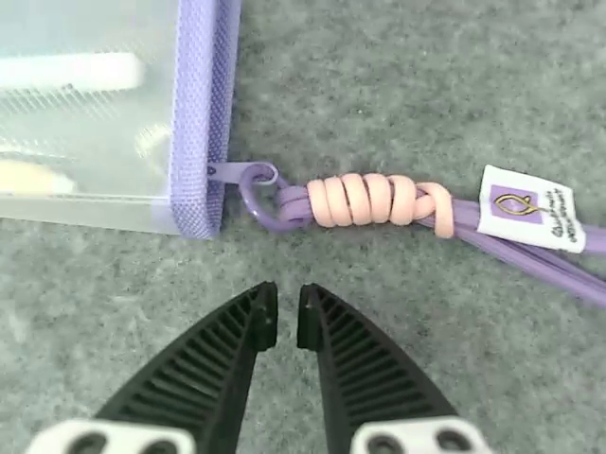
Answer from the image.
1. Estimate the distance from the camera to point (495, 401). [m] Number only.
0.138
2. How far away from the viewer does point (452, 208) sit, in m? Number only.
0.138
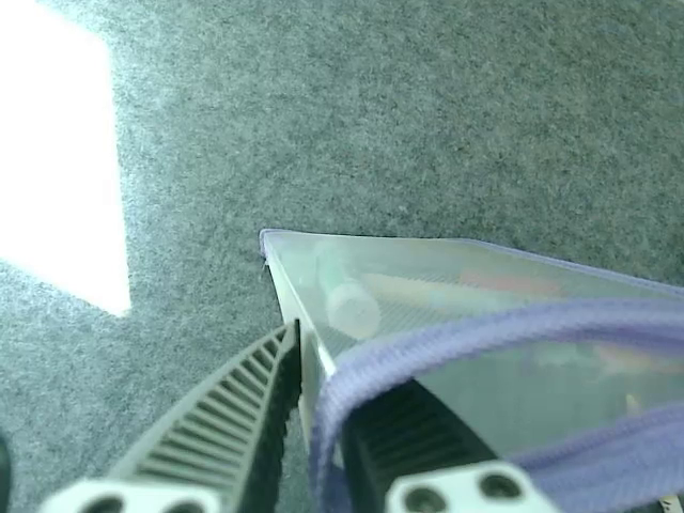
3. Estimate the distance from the camera to point (631, 224). [m] Number only.
0.347
4. How far away from the viewer does point (126, 378) sit, in m? Number only.
0.260
